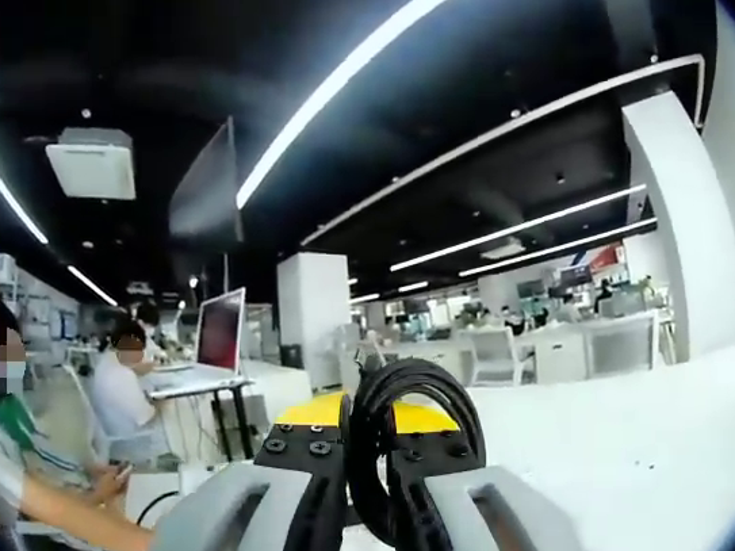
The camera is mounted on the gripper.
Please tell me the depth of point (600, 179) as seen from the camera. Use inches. Looks like 115 inches.
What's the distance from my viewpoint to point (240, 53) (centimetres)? Point (240, 53) sits about 146 centimetres away.
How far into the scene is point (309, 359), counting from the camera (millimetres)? Depth: 4187 millimetres.
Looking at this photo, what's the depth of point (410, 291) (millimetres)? 5290 millimetres, roughly.
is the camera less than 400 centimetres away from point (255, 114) Yes.
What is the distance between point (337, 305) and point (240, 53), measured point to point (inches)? Roughly 155 inches.
